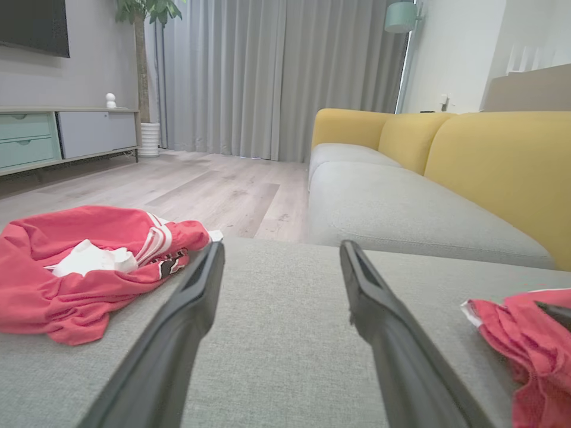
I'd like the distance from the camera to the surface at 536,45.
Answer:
About 1581 mm
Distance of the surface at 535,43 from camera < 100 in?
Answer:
Yes
